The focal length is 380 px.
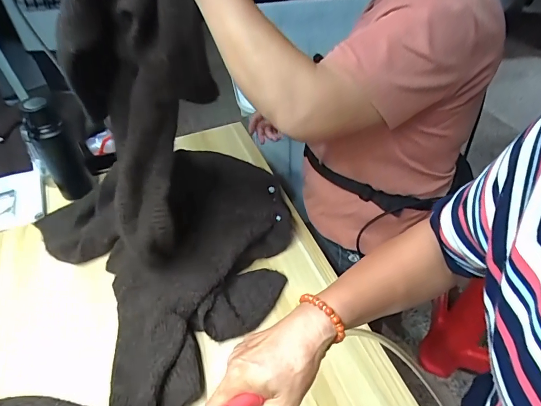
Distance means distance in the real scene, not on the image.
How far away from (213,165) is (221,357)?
1.434 feet

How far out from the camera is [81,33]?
44.7 centimetres

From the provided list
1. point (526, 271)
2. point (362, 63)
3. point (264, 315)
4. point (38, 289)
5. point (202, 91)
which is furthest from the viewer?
point (38, 289)

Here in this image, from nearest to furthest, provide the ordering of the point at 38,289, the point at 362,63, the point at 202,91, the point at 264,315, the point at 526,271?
the point at 526,271 → the point at 362,63 → the point at 202,91 → the point at 264,315 → the point at 38,289

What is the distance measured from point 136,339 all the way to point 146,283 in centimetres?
10.0

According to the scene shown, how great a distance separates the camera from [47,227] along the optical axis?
81.8 cm

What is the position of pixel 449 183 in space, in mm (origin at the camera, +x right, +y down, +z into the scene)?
(315, -35, 665)

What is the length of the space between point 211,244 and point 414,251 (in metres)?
0.402

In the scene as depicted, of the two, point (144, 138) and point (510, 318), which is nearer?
point (510, 318)

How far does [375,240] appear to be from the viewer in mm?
694

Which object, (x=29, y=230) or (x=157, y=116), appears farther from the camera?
(x=29, y=230)

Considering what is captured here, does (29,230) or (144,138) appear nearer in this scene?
(144,138)

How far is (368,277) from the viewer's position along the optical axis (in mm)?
382

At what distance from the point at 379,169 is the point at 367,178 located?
1.06 inches

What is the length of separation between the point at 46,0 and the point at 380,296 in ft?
5.427

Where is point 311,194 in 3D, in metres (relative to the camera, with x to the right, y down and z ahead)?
(0.084, -0.017, 0.779)

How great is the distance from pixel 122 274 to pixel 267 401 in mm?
477

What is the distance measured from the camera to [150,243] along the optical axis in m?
0.596

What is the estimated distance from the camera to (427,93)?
18.82 inches

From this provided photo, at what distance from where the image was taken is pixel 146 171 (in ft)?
1.932

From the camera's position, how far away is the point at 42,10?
151.5 centimetres

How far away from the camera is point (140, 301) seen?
0.637 m

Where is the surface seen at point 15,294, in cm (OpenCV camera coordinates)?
(-51.4, 18.4, 76.3)
